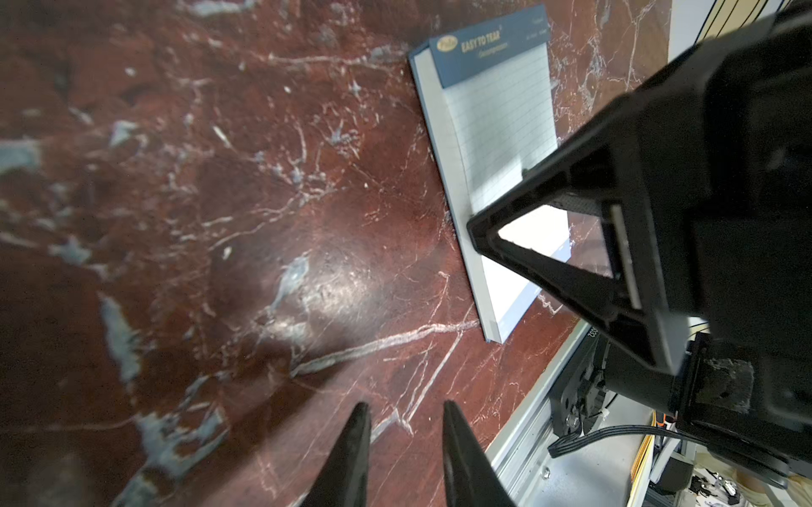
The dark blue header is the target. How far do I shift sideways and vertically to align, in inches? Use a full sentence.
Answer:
To line the gripper up with the dark blue header, it should move 1.0 in right and 4.1 in up.
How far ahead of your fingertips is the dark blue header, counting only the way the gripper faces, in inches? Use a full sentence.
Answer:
The approach depth from the fingertips to the dark blue header is about 3.2 in.
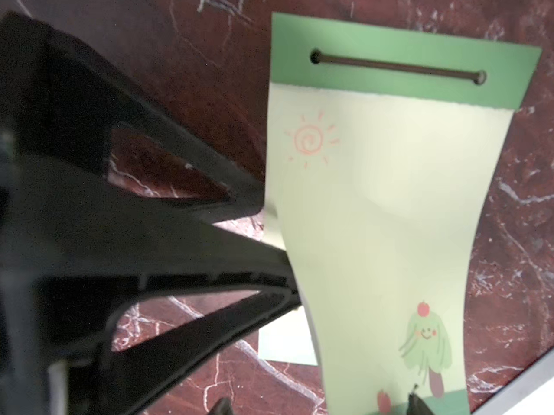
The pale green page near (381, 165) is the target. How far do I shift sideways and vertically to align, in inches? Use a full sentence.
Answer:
To line the gripper up with the pale green page, it should move 1.0 in right and 2.4 in up.
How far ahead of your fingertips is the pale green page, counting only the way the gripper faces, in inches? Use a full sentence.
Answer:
The approach depth from the fingertips to the pale green page is about 2.5 in.
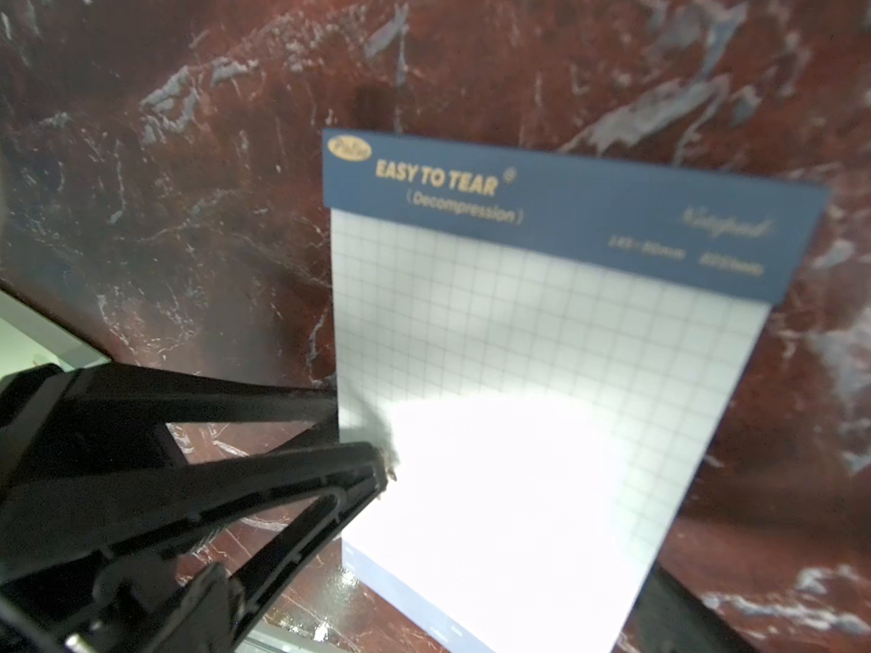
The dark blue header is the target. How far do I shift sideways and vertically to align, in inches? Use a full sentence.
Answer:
To line the gripper up with the dark blue header, it should move 0.6 in right and 3.0 in up.
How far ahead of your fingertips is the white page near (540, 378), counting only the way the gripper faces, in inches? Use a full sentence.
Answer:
The approach depth from the fingertips to the white page is about 0.5 in.
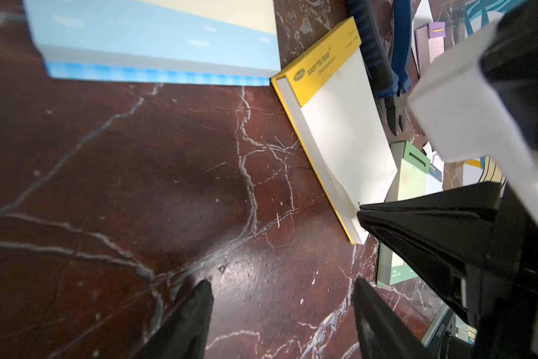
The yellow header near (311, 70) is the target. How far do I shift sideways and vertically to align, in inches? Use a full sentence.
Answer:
To line the gripper up with the yellow header near (311, 70), it should move 0.7 in right and 3.0 in up.
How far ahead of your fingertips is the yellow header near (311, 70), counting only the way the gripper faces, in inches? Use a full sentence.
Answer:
The approach depth from the fingertips to the yellow header near (311, 70) is about 3.3 in.
